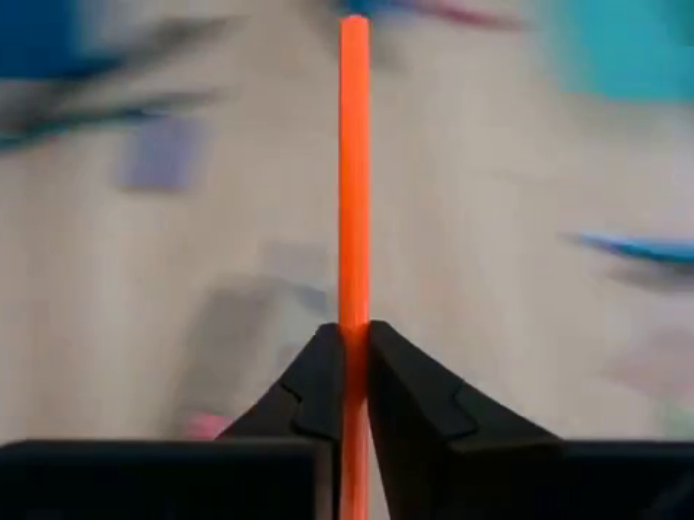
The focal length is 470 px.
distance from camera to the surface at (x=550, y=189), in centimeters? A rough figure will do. The depth is 36 centimeters.
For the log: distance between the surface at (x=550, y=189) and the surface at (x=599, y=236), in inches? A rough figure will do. Straight line: 2 inches.
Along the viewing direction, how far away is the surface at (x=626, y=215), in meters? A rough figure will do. Roughly 0.38 meters from the viewpoint.
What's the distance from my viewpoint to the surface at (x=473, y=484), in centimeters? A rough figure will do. I'd say 5 centimeters.
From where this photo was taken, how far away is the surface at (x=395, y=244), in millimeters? Close to 301 millimeters.
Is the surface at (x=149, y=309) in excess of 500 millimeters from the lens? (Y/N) N
